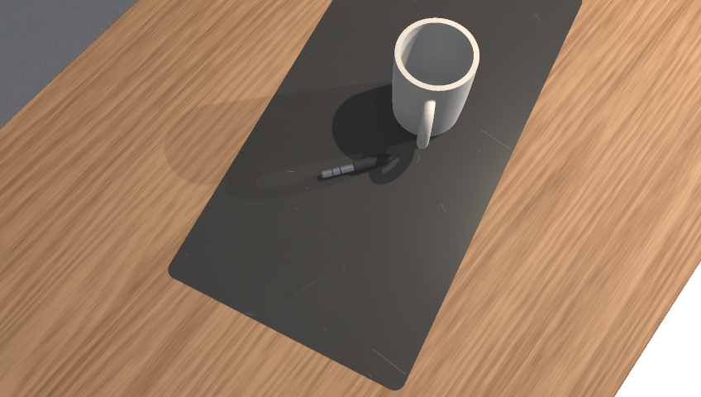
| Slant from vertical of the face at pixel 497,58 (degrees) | 90 |
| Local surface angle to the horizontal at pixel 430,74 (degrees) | 86 |
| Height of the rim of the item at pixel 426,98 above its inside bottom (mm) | 88 |
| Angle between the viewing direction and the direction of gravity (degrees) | 21 |
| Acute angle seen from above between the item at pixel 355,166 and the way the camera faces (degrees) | 75 |
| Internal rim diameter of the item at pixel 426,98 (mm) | 61 |
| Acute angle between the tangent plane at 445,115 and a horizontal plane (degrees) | 88 |
